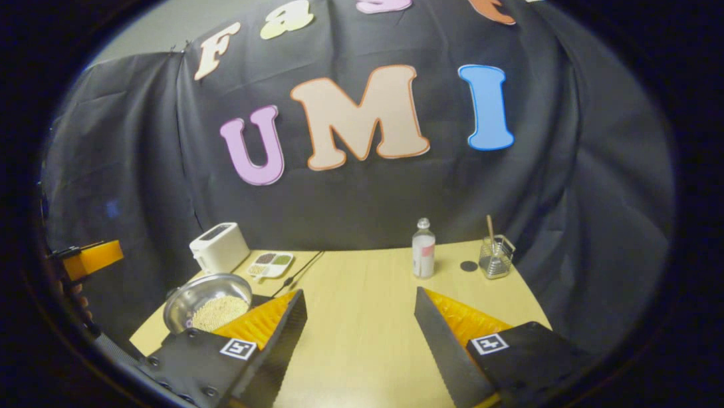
Are the camera and pixel 266,289 more than 80 centimeters apart? Answer yes or no.
=> no
Report the depth value at pixel 412,148. [centimeters] No need to be exact. Tell me briefly.
=> Depth: 60 centimeters.
Which object lies further away from the lens, pixel 355,91 or pixel 373,215? Tell me briefly.
=> pixel 373,215
What's the z-distance of pixel 506,174 from the camera? [centimeters] No need to be exact. Tell me briefly.
=> Roughly 57 centimeters.
